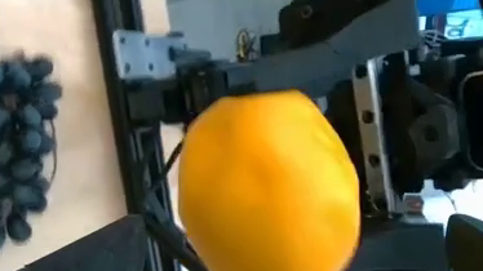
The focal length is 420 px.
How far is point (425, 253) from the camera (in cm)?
16.8
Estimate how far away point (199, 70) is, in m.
0.45
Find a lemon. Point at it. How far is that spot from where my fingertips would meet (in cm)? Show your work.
Where the fingertips would meet: pixel (291, 236), depth: about 11.0 cm
Lemon: pixel (269, 198), depth: about 10.6 cm
Forward = object depth - fingertip depth = 10.6 - 11.0 = -0.4 cm
Right of the fingertips: about -0.6 cm
Down from the fingertips: about -1.0 cm
Total distance = sqrt(forward^2 + right^2 + down^2) = sqrt((-0.4)^2 + (-0.6)^2 + (-1.0)^2) = 1.2 cm
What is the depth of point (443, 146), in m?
0.18
